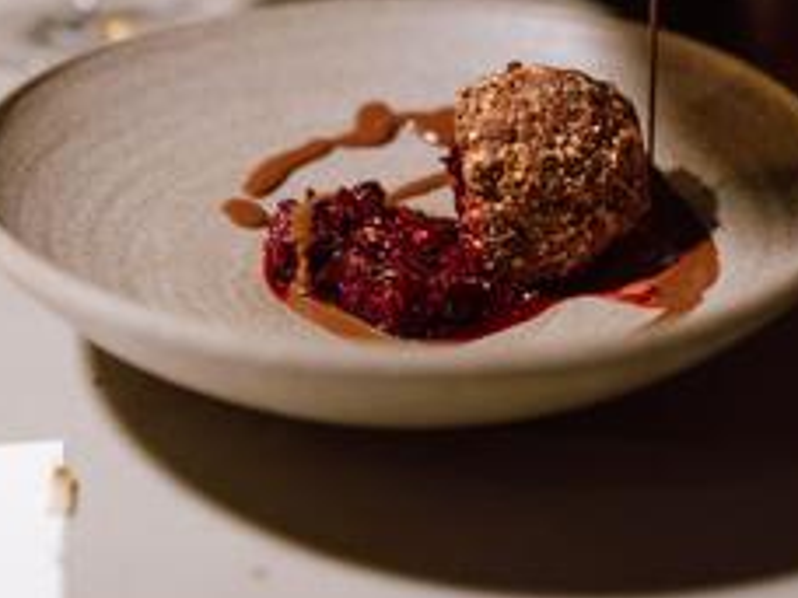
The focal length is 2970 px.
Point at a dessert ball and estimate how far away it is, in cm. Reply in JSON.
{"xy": [547, 169], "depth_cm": 69.8}
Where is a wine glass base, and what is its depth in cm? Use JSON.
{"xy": [92, 26], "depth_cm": 94.0}
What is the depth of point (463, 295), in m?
0.692
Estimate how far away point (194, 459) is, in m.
0.663
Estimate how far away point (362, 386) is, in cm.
62.0
